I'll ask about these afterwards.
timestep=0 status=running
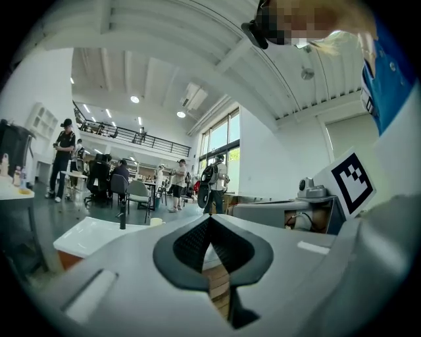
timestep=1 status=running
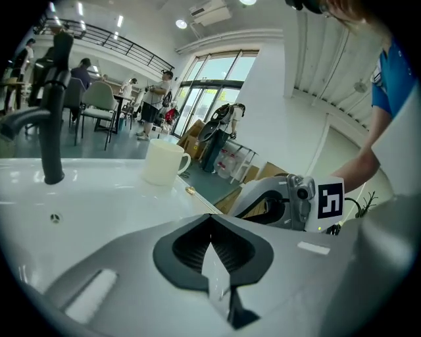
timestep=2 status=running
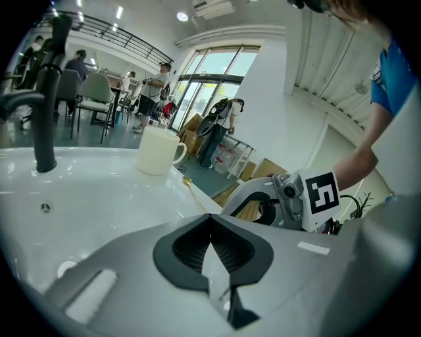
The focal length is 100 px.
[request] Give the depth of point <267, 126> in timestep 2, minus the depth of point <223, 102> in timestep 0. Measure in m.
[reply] -2.11 meters
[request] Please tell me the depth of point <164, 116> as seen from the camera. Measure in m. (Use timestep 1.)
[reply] 3.73 meters
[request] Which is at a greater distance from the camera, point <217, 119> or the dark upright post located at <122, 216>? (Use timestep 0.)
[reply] point <217, 119>
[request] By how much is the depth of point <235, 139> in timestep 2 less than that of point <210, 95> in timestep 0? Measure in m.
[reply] 2.62 meters
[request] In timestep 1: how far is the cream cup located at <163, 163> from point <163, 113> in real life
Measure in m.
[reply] 4.63 meters
